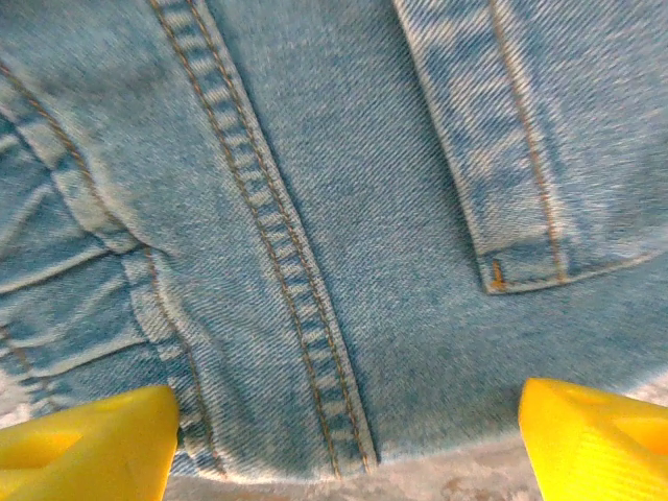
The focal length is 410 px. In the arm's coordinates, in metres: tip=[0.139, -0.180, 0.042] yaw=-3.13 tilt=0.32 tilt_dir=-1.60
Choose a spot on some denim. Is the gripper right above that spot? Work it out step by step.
Denim: at (261, 218)
Going straight down, the gripper lands at: (344, 388)
Error right in the picture ≈ -0.019 m
Error up in the picture ≈ 0.042 m
Picture right, in the arm's axes = (cos(yaw), sin(yaw)) = (cos(-3.13), sin(-3.13)) = (-1.000, -0.012)
Picture up, in the arm's axes = (-sin(yaw), cos(yaw)) = (0.012, -1.000)
Move = error right · picture right + error up · picture up = -0.019 · (-1.000, -0.012) + 0.042 · (0.012, -1.000) = (0.020, -0.042) m
Goal = tip + move = (0.139, -0.180) + (0.020, -0.042) = (0.159, -0.222) m
Distance to move = √(0.020² + (-0.042)²) = 0.047 m
Lined up (within 0.02 m)? 0.047 ≥ 0.02, so no
